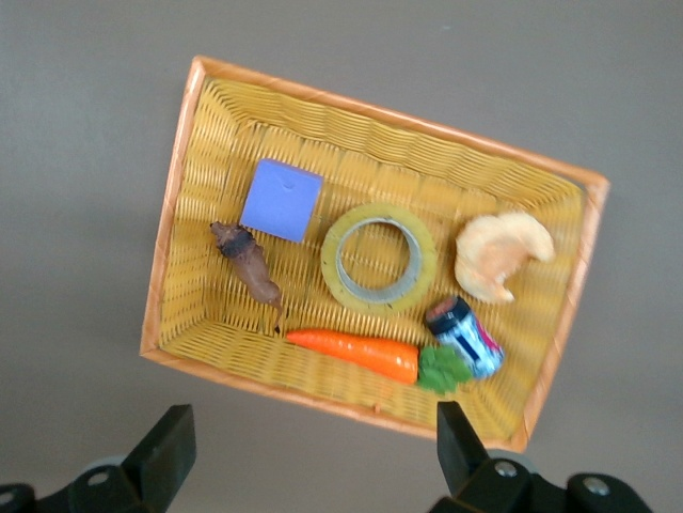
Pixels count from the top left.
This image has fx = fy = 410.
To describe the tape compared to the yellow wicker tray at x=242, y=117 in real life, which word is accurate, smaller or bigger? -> smaller
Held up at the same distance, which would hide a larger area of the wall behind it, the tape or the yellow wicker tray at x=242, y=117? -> the yellow wicker tray
